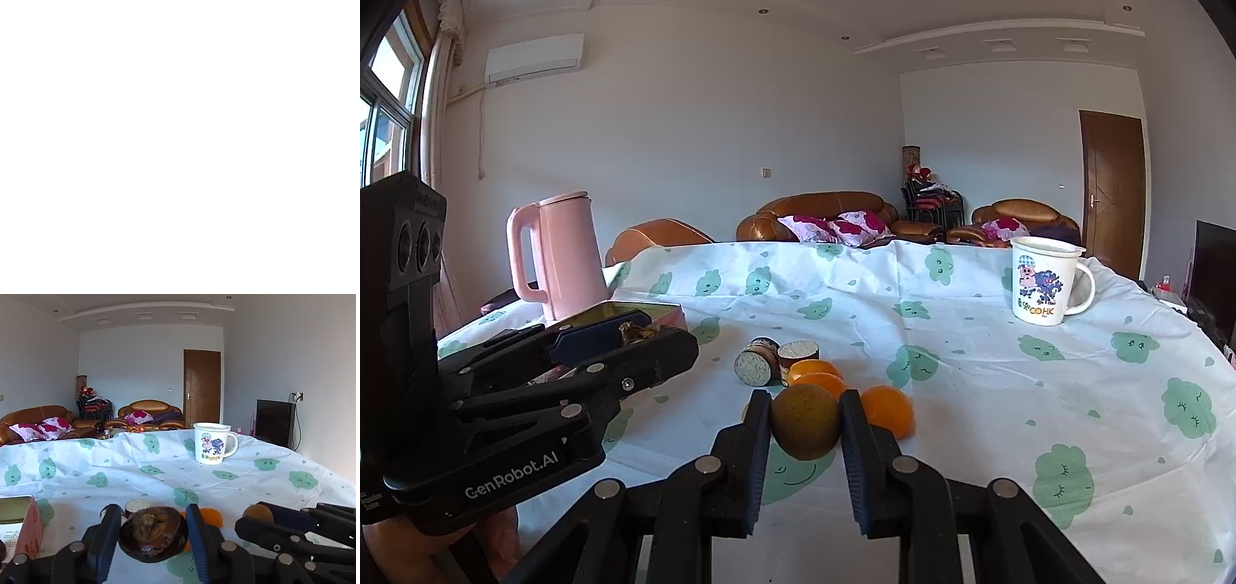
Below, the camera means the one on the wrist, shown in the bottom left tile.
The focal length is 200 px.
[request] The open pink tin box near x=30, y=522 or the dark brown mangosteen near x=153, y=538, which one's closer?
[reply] The dark brown mangosteen.
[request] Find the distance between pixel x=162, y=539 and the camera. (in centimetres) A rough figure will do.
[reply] Approximately 9 centimetres.
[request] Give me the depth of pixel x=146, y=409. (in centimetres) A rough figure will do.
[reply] Approximately 408 centimetres.
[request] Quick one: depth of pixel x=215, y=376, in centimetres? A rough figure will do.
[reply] Approximately 448 centimetres.
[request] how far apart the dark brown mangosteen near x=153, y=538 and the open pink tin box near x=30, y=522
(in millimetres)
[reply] Approximately 170 millimetres.
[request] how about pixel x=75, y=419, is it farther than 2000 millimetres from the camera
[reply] Yes.
